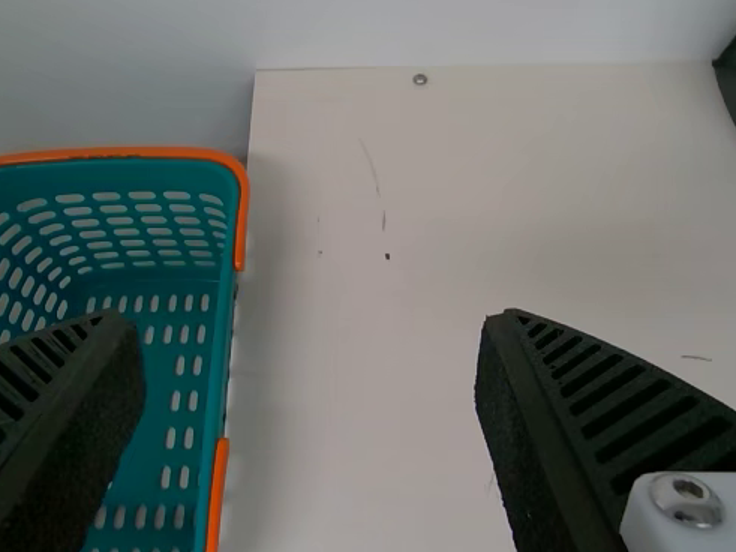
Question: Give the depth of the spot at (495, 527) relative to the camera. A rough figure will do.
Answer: 402 mm

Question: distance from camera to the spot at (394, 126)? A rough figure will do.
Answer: 559 mm

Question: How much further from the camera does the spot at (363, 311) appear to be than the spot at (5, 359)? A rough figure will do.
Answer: 380 mm

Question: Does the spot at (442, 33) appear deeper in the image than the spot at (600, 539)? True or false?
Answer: True

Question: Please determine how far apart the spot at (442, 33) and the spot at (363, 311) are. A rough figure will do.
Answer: 287 mm

